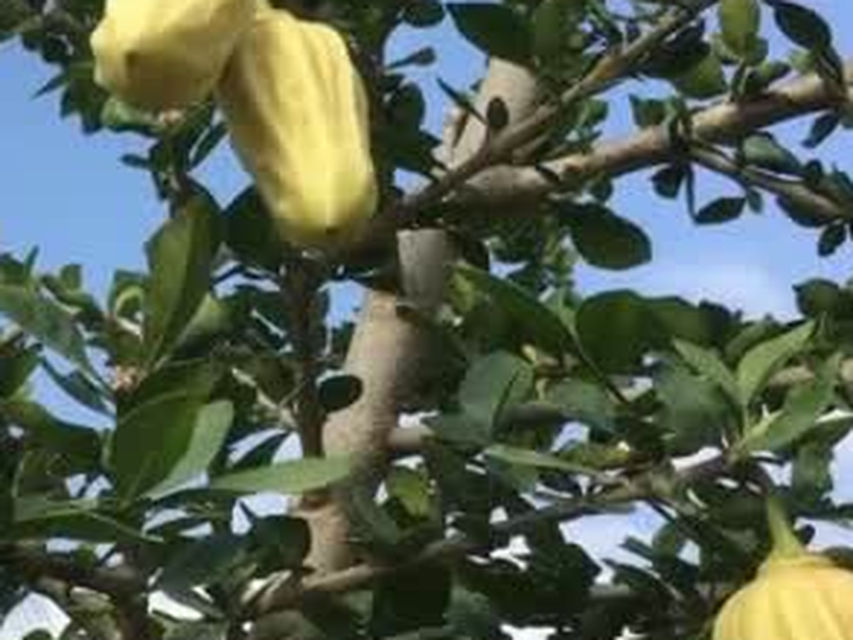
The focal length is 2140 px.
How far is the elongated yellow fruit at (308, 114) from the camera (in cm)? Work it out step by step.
Endpoints: (267, 8), (335, 248)
Physical span ~ 8.5 cm
Span in pixels = sqrt((335 - 267)**2 + (248 - 8)**2) = 249 px
Depth = focal length * physical span / span in pixels = 2140 * 8.5 / 249 = 73.1 cm
